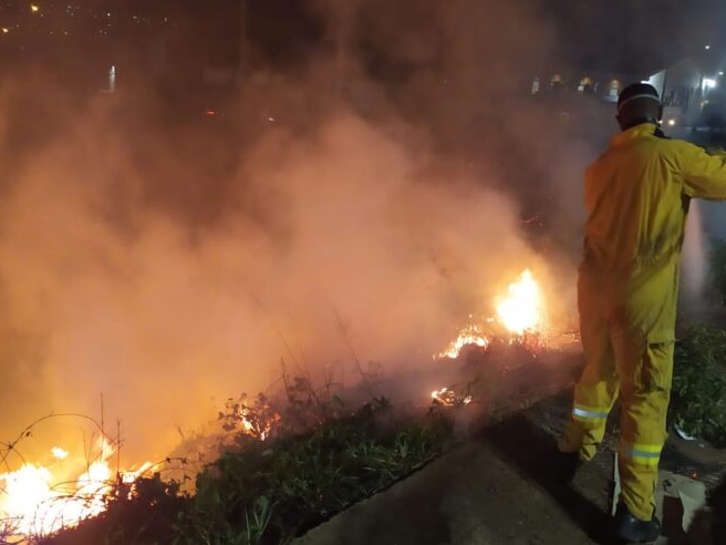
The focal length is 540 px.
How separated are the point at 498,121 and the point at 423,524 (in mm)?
6077

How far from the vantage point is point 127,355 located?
727 cm

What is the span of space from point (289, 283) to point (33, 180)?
440cm

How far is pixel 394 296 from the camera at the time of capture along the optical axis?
6.02 meters

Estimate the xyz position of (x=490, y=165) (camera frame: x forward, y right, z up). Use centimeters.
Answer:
(722, 170, 142)

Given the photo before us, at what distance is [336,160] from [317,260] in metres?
1.23

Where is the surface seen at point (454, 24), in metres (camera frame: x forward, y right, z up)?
(6.61, 1.11, 3.01)

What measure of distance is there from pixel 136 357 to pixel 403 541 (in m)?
5.83

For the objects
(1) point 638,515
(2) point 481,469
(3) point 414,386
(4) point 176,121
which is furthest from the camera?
(4) point 176,121

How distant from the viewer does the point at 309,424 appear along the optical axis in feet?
11.9

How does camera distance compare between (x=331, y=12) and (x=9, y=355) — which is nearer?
(x=331, y=12)

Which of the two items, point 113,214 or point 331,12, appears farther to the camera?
point 113,214

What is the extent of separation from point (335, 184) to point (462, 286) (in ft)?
6.23

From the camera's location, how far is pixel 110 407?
23.9ft

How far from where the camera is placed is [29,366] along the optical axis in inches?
322

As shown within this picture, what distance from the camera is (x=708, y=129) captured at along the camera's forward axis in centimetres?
1211

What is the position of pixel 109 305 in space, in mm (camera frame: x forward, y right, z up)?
(7477, -3495, -449)

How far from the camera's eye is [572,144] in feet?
24.1

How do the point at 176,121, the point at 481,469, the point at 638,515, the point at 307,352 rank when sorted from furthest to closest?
the point at 176,121, the point at 307,352, the point at 481,469, the point at 638,515

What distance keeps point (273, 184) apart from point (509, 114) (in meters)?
3.28

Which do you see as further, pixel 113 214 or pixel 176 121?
pixel 176 121

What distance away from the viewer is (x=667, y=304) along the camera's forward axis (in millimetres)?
2174

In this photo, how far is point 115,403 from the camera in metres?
7.27
